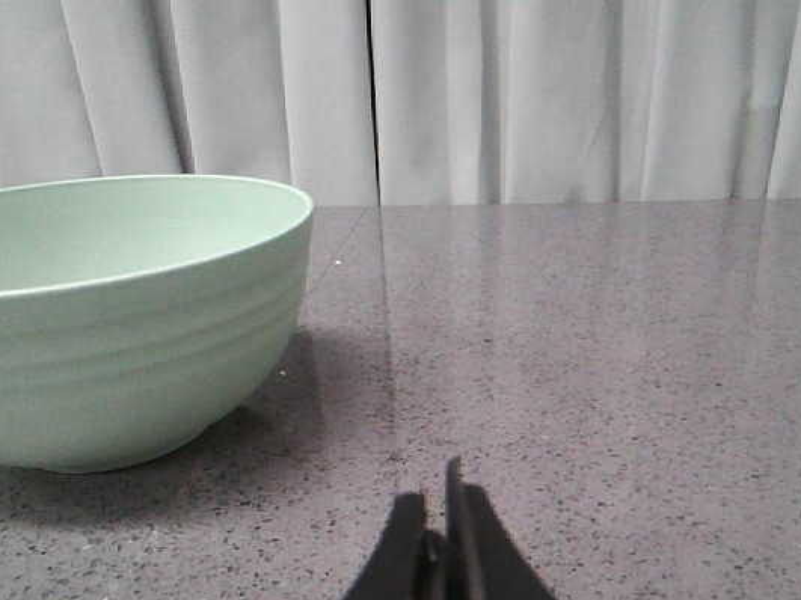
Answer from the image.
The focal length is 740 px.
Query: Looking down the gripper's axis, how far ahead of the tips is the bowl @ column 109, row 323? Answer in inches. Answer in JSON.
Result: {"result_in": 4.8}
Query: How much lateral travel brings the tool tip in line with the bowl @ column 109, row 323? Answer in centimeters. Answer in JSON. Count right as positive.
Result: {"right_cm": -10.4}
